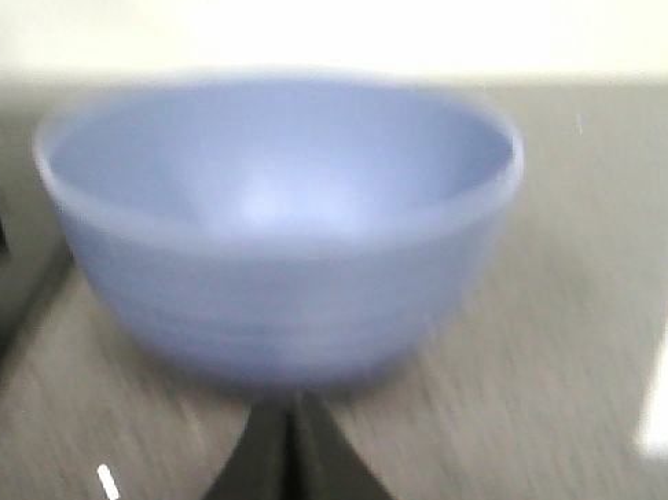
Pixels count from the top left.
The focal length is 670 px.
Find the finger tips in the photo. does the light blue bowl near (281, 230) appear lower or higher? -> higher
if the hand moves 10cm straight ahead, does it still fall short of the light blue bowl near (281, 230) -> yes
